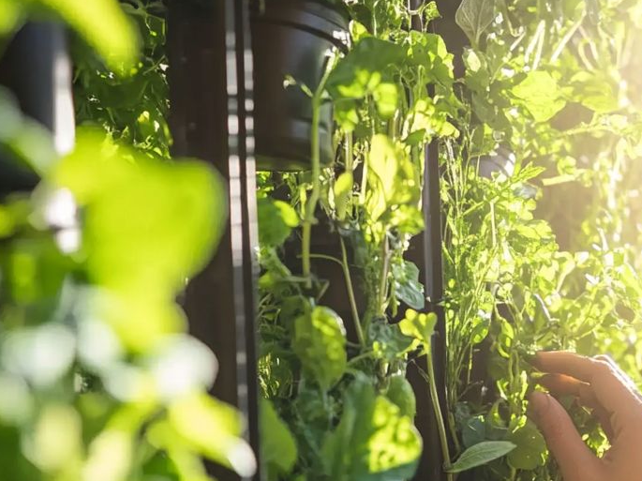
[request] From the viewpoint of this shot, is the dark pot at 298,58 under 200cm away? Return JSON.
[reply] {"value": true}
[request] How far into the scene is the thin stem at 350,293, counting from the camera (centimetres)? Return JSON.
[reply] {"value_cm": 103.4}
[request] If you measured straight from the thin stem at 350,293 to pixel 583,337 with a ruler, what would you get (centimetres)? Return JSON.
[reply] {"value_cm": 37.7}
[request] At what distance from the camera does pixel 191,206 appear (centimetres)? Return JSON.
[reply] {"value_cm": 64.3}
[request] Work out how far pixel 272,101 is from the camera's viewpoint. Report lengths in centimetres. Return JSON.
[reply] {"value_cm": 98.0}
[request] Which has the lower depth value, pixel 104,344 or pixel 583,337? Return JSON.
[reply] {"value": "pixel 104,344"}
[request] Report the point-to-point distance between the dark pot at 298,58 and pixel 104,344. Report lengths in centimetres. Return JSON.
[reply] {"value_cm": 39.2}
